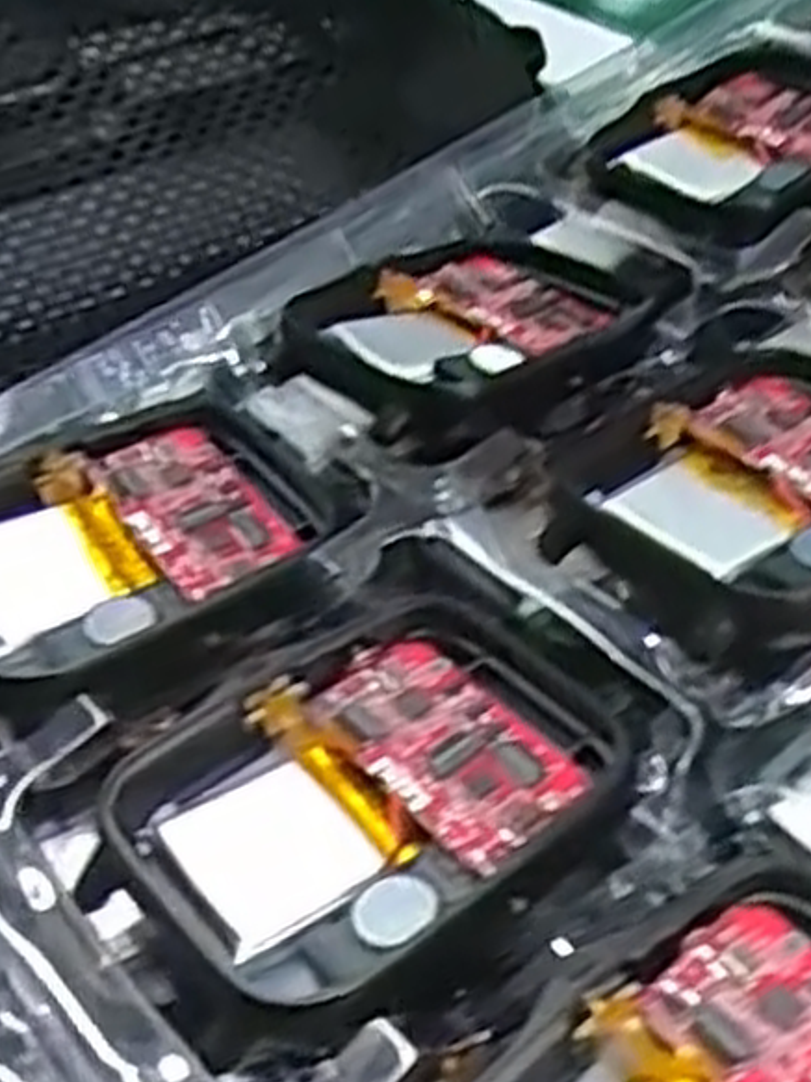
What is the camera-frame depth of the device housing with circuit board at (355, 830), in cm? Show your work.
Edges: (205, 1057), (617, 717)
Physical size across the view ≈ 5.0 cm
Apparent size = √((617 − 205)² + (1057 − 717)²) = 534 px
Focal length ≈ 1350 px
Distance = focal length × physical size ÷ apparent size = 1350 × 5.0 ÷ 534 = 12.6 cm
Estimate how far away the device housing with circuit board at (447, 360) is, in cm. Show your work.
Edges: (273, 375), (656, 273)
Physical size across the view ≈ 5.3 cm
Apparent size = √((656 − 273)² + (375 − 273)²) = 396 px
Distance = focal length × physical size ÷ apparent size = 1350 × 5.3 ÷ 396 = 18.1 cm
